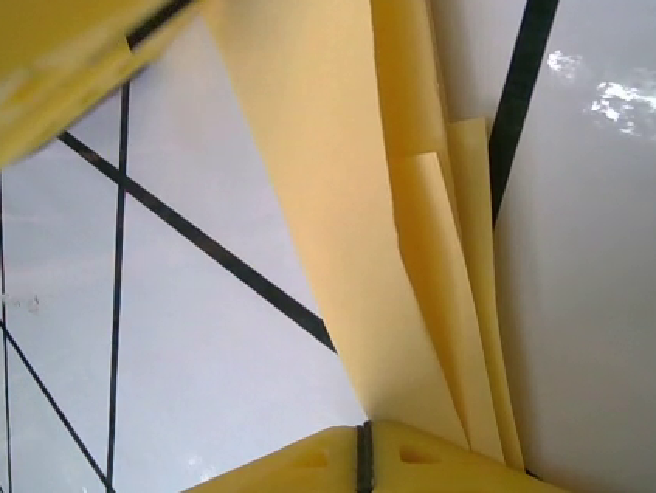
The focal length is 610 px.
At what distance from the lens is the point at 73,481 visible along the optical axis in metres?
0.22

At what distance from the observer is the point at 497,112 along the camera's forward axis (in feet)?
0.24

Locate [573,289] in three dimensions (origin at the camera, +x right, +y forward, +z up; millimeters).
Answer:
(28, 69, -5)

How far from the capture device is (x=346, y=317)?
0.314 ft

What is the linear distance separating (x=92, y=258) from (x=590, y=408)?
0.14 meters

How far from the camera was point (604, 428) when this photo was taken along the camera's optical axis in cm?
6.9

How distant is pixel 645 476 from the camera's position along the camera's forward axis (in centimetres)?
6.6

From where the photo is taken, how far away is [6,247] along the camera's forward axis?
23.7 centimetres

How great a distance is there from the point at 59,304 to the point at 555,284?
17.4 cm

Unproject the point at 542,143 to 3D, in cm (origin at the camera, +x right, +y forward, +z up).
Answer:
(2.5, 6.9, 1.2)

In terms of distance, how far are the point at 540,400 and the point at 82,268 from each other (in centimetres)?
14.6

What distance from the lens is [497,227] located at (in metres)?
0.07

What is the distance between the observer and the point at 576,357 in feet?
0.23

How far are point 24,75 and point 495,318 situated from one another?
0.06 metres

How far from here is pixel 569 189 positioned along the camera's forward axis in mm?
68

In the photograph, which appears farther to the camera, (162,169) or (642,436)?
(162,169)

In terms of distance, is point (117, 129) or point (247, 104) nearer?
point (247, 104)

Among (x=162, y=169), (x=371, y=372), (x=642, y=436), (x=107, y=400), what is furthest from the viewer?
(x=107, y=400)

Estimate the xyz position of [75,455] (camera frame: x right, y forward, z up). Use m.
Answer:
(-0.086, 0.214, -0.071)

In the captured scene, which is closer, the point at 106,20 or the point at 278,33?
the point at 106,20

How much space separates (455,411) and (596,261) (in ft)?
0.10

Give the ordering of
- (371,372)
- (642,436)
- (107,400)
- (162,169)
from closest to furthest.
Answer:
(642,436)
(371,372)
(162,169)
(107,400)

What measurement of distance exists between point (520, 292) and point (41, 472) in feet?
0.78
